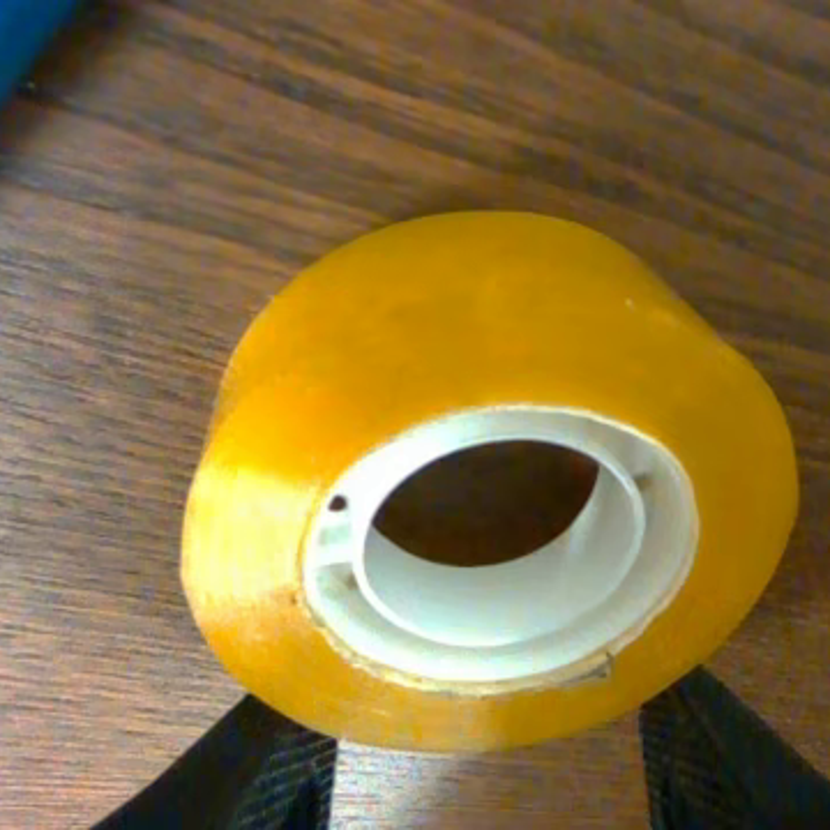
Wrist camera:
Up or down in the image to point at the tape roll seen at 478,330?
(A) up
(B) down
A
